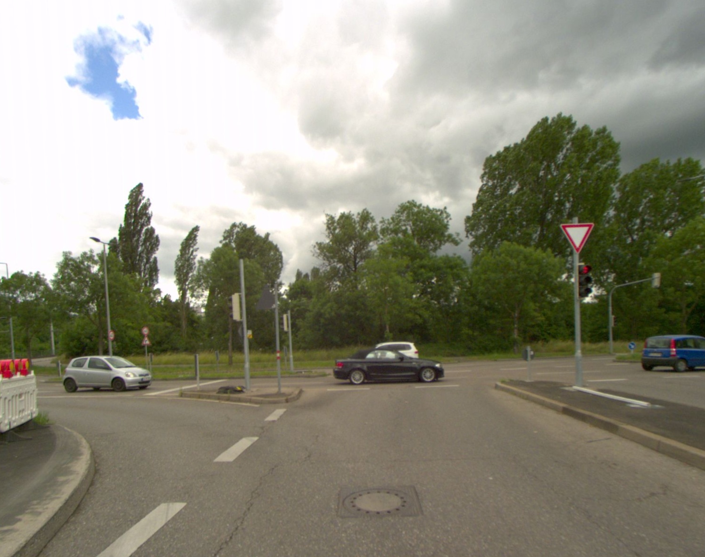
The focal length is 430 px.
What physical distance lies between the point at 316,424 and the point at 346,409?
1.39 metres

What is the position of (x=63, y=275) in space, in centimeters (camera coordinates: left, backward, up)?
(2266, -3304, 27)

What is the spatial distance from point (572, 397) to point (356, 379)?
7.86m

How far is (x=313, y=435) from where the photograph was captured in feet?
24.5

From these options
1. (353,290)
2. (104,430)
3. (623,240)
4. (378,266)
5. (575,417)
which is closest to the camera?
(575,417)

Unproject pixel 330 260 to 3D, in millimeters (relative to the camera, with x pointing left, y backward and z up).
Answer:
(2439, -47311, 1833)

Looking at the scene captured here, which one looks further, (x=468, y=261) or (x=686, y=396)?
(x=468, y=261)

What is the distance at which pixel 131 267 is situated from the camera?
2722 inches

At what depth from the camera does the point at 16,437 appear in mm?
7105

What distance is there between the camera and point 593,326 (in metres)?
62.8

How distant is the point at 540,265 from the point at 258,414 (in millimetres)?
29566

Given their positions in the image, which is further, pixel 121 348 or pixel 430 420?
pixel 121 348

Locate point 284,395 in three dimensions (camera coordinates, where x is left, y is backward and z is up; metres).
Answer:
(2.08, -12.60, -3.55)

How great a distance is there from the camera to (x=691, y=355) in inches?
702

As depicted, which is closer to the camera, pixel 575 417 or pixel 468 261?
pixel 575 417

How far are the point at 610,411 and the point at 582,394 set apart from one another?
2530 mm

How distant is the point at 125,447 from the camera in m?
7.01

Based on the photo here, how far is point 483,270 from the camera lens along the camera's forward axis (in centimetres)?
3634

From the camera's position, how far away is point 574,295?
81.1 meters

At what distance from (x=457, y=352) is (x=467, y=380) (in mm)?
25164

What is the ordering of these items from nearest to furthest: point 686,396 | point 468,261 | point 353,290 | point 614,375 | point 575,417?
point 575,417 → point 686,396 → point 614,375 → point 353,290 → point 468,261

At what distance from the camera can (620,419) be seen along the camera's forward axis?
23.2 ft

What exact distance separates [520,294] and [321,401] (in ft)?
111
